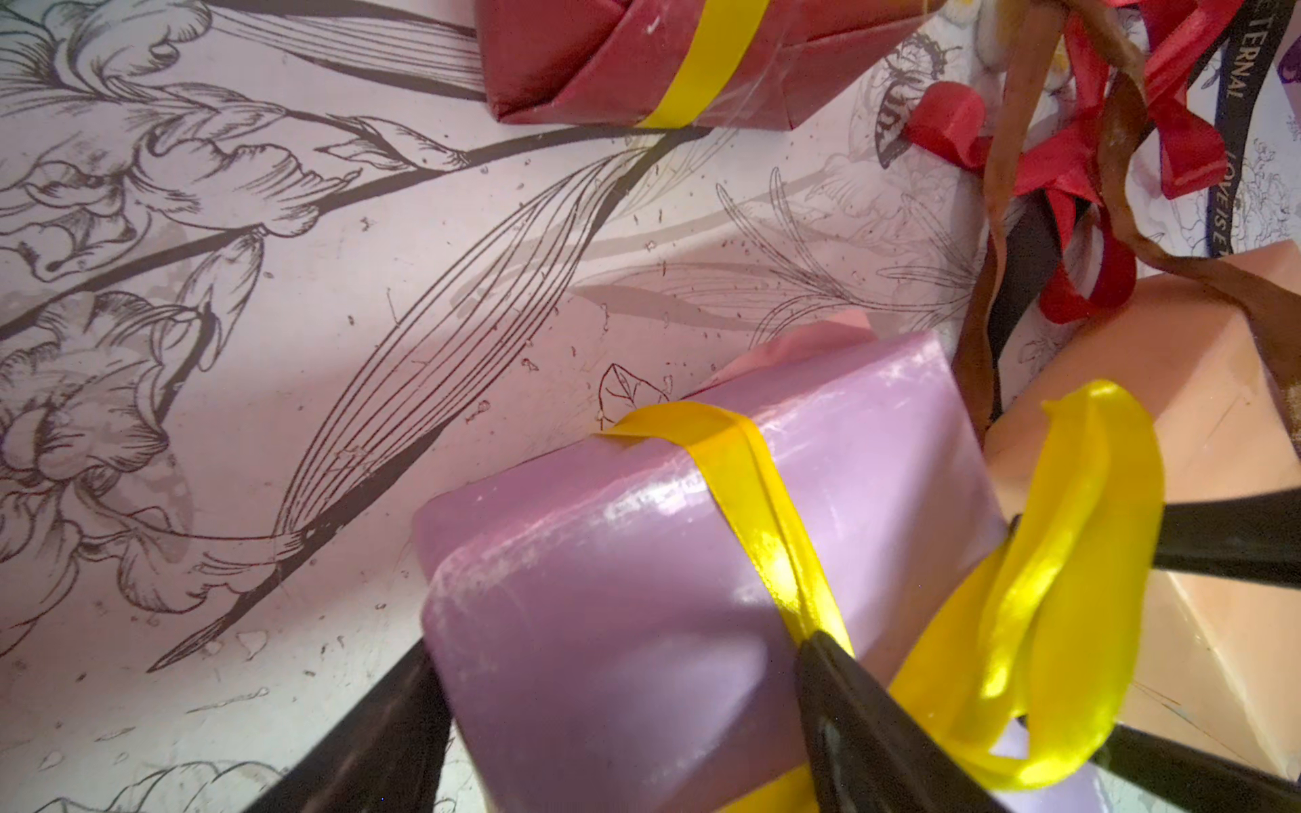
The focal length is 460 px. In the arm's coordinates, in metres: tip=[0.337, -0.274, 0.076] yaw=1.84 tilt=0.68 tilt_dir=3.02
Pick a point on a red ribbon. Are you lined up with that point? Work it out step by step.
Red ribbon: at (955, 139)
Going straight down, the gripper lands at: (629, 655)
Error right in the picture ≈ 0.174 m
Error up in the picture ≈ 0.179 m
Picture right, in the arm's axes = (cos(yaw), sin(yaw)) = (cos(1.84), sin(1.84)) = (-0.266, 0.964)
Picture up, in the arm's axes = (-sin(yaw), cos(yaw)) = (-0.964, -0.266)
Move = error right × picture right + error up × picture up = 0.174 × (-0.266, 0.964) + 0.179 × (-0.964, -0.266) = (-0.219, 0.120) m
New position = tip + move = (0.337, -0.274) + (-0.219, 0.120) = (0.118, -0.154) m
Distance to move = √((-0.219)² + 0.120²) = 0.250 m
Lined up (within 0.02 m)? 0.250 ≥ 0.02, so no
